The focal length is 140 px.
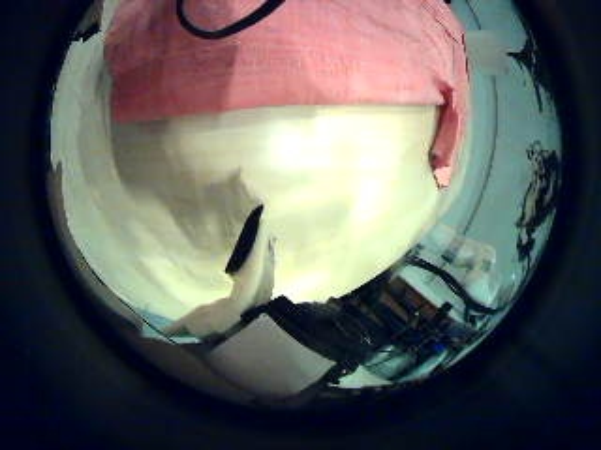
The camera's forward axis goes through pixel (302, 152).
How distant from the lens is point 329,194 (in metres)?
0.096

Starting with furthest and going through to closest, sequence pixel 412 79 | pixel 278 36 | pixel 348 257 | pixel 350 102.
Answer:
pixel 348 257 > pixel 412 79 > pixel 350 102 > pixel 278 36

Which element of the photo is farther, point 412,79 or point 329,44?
point 412,79

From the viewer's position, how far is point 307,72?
0.232ft

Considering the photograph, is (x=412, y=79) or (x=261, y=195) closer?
(x=261, y=195)

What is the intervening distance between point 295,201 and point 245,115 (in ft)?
0.193

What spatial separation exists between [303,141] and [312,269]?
0.401ft

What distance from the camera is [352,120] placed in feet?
0.298

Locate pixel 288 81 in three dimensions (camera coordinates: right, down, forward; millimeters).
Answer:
(-7, -36, 68)

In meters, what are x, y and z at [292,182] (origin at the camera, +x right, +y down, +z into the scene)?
(-0.006, 0.018, 0.083)

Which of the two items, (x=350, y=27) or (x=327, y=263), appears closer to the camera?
(x=350, y=27)

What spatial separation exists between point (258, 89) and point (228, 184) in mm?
52

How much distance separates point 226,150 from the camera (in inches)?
2.58

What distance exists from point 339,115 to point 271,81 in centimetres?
4.5

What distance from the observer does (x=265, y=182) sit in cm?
7.7

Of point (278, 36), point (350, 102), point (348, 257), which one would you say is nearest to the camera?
point (278, 36)

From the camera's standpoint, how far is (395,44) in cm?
8.9

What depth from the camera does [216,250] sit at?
2.86 inches

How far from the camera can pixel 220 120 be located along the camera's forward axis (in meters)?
0.062

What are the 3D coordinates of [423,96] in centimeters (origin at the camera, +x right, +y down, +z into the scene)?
(13.5, -6.2, 12.1)

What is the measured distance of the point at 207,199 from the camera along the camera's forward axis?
66mm

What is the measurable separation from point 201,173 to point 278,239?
0.217ft

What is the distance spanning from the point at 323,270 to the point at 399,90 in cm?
18.7
